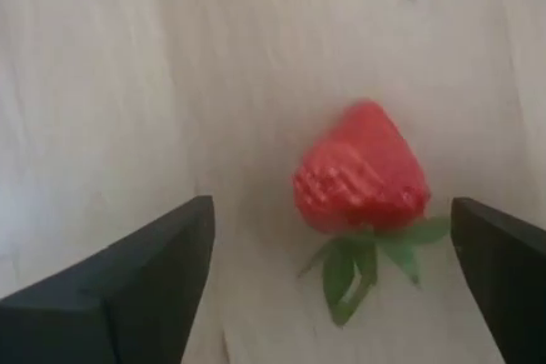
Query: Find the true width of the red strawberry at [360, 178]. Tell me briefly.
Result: About 3.2 cm across.
